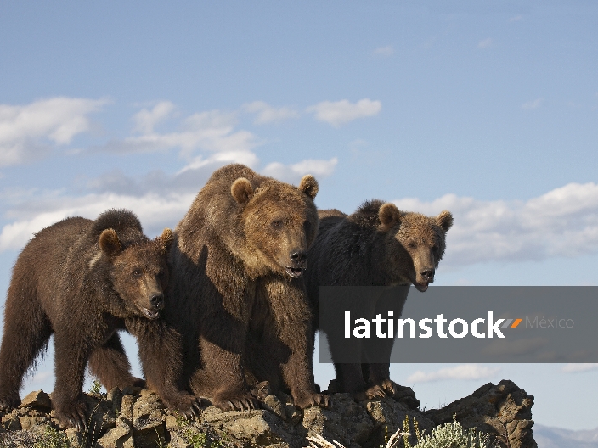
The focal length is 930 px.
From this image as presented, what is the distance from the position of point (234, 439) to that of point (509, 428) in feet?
17.6

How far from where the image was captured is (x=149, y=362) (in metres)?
12.1

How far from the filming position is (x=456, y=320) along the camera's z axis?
49.3ft

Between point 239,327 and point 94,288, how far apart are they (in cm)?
195

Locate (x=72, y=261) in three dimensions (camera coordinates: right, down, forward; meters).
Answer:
(-2.99, 0.50, 12.29)

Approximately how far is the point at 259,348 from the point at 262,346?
0.06 metres

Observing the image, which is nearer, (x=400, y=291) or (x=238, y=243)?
(x=238, y=243)

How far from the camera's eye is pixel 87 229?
1289cm

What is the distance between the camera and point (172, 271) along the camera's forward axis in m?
12.6

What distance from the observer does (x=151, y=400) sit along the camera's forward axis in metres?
12.1

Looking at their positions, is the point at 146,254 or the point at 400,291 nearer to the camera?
the point at 146,254

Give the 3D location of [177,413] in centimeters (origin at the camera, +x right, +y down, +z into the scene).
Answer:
(-155, 241, 1182)

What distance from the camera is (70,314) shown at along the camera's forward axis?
1195 centimetres

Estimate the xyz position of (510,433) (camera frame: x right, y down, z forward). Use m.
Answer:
(3.38, 3.34, 14.93)

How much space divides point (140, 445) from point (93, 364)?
2.33 meters

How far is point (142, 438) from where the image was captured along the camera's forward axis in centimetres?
1188

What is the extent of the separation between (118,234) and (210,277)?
4.44 ft

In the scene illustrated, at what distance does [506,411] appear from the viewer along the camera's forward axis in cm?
1503

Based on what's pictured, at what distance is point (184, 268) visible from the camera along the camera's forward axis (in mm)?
12537

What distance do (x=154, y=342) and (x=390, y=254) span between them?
3.95m

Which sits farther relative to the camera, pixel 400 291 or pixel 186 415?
pixel 400 291
